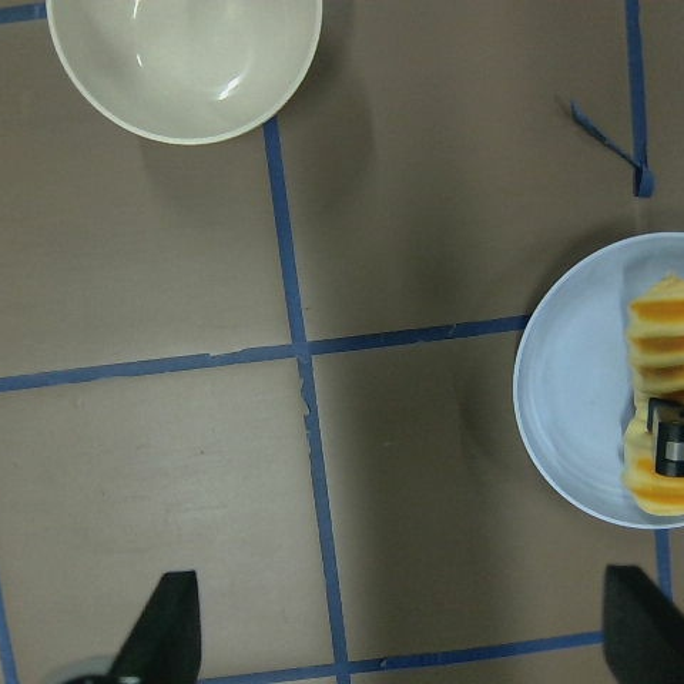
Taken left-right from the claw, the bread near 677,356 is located 0.192 m right.
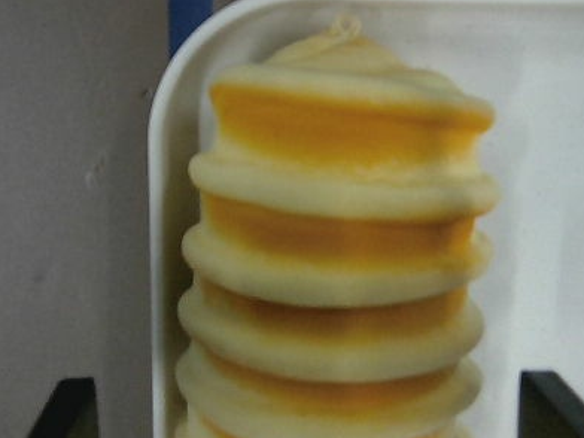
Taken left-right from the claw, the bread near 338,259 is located 0.005 m right.
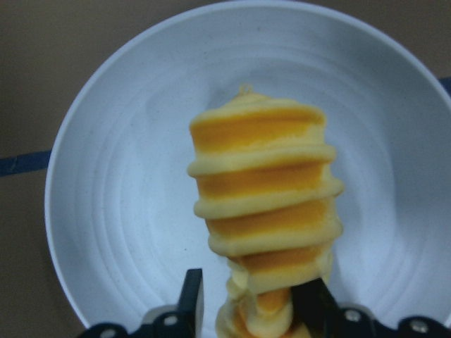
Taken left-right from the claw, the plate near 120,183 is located 0.069 m left.
